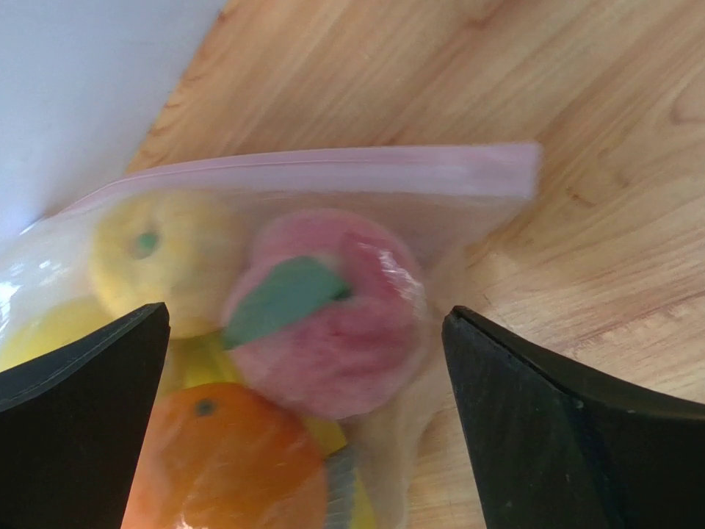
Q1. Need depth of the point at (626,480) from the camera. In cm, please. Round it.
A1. 7 centimetres

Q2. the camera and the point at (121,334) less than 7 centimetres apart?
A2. no

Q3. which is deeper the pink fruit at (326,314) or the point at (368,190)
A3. the point at (368,190)

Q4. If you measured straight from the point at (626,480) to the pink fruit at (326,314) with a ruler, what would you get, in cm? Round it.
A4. 10 centimetres

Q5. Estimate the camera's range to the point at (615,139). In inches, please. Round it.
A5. 6 inches

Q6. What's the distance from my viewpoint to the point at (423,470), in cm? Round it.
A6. 22 centimetres

